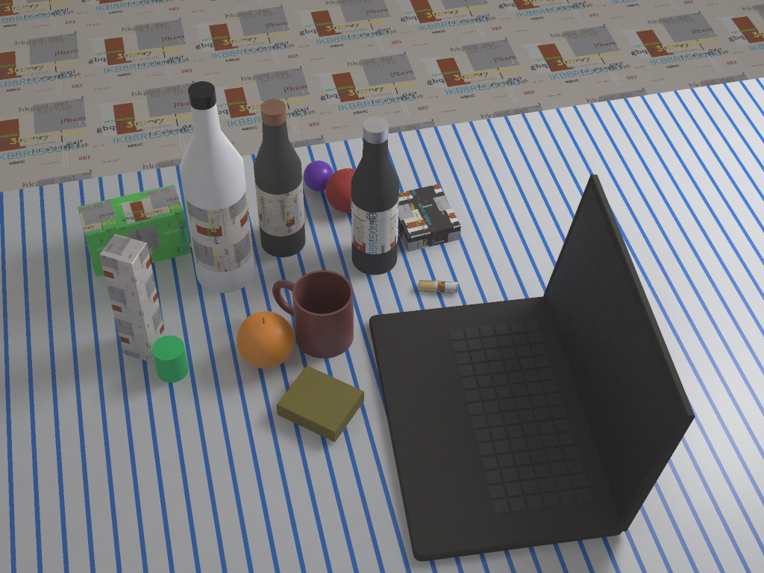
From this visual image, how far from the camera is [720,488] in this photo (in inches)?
51.77

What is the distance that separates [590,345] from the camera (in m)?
1.34

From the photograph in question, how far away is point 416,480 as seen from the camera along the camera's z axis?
1.30 meters

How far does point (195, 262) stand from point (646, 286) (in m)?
0.58

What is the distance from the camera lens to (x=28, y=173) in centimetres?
263.1

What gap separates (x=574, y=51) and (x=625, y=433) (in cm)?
187.6

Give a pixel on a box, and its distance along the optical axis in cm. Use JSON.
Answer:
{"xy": [426, 218], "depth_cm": 155.6}

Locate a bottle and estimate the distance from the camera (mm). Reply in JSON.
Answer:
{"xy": [374, 203], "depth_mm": 1428}

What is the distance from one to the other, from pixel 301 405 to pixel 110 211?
1.213 feet

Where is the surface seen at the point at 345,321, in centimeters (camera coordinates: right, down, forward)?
(-4.4, 4.3, 140.0)

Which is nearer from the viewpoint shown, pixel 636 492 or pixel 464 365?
pixel 636 492

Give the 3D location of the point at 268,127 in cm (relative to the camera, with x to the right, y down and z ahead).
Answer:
(-13.7, -19.1, 139.9)

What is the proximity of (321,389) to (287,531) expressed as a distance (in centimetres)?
18.2

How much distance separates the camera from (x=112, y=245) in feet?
4.30

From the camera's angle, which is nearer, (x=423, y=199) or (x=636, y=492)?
(x=636, y=492)

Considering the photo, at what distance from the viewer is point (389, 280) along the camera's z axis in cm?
151.9

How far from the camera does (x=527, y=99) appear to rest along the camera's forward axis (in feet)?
9.27

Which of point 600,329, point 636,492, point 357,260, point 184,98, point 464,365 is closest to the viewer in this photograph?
point 636,492

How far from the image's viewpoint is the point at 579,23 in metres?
3.03
